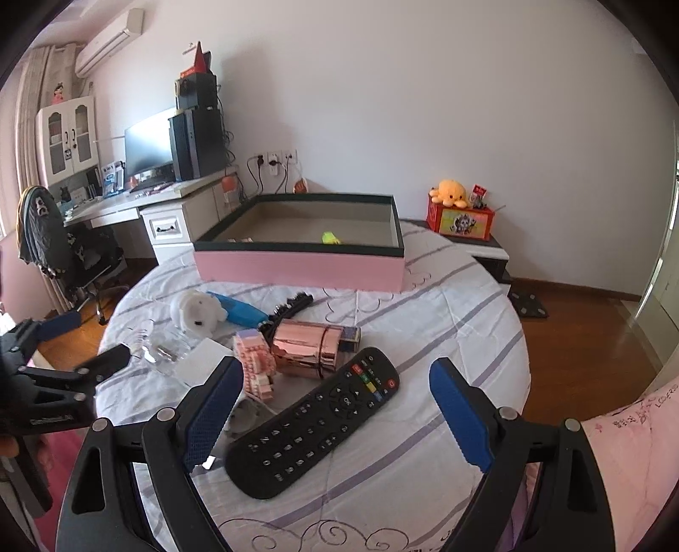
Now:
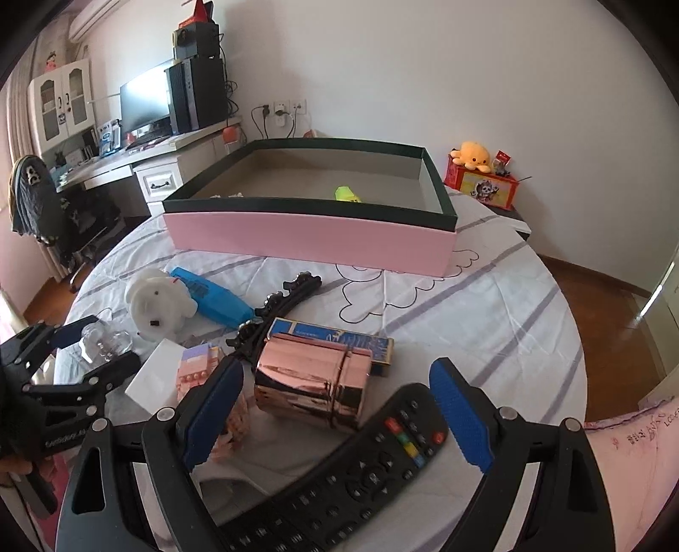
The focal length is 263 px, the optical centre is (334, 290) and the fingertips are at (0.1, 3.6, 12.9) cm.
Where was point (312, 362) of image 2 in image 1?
[306, 335]
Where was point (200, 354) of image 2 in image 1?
[254, 335]
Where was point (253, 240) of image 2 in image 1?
[262, 272]
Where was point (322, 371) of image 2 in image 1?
[312, 338]
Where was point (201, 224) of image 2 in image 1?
[221, 261]
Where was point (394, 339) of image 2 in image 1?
[362, 329]
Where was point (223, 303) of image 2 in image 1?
[246, 312]
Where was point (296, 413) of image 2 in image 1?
[298, 367]
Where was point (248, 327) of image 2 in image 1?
[265, 325]
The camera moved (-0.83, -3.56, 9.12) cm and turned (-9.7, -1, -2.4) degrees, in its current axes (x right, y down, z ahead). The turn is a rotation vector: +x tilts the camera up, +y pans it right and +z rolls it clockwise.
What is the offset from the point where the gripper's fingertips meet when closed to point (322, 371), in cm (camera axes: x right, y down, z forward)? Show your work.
Same point in image 1: (312, 338)
Lens distortion: small
Without the rotation = (312, 338) rotated by (9.7, 1, 2.4) degrees = (316, 292)
Shift in y = 292 − 371 = -79 px
Pixels from centre = 292 − 290 = 2 px
Depth = (focal length × move down − pixels from centre × move ahead) ÷ shift = (263 × (-3.56) − 2 × 9.12) ÷ (-79) = (-936.28 − 18.24) ÷ (-79) = -954.52 ÷ (-79) = 12.1 cm
Right of the camera ≈ -0.6 cm
Down from the camera ≈ 3.9 cm
Offset = (right, down, depth) − fingertips = (-0.6, 3.9, 12.1) − (0.1, 3.6, 12.9) = (-0.7, 0.3, -0.8) cm
Is that point where the fingertips would close? yes
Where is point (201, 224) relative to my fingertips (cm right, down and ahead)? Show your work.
Same point in image 1: (221, 261)
Lens distortion: too large to triangulate
Depth ≈ 22.4 cm
Right of the camera ≈ -12.9 cm
Down from the camera ≈ -6.4 cm
Offset = (right, down, depth) − fingertips = (-12.9, -6.4, 22.4) − (0.1, 3.6, 12.9) = (-13.0, -10.0, 9.5) cm
Is that point where the fingertips would close? no
